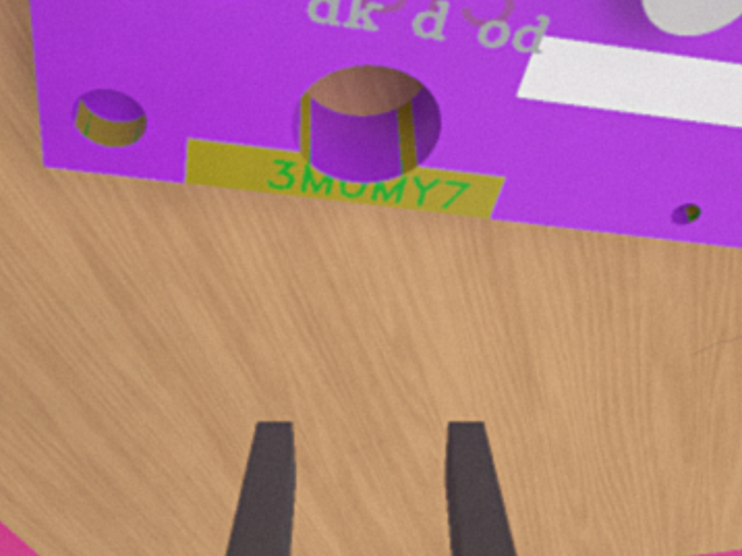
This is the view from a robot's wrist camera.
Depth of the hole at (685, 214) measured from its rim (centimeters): 0.5
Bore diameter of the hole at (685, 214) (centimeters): 0.6
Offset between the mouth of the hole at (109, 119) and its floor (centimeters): 0.8
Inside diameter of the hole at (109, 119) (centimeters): 1.4
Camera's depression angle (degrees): 42
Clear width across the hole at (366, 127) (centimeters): 2.9
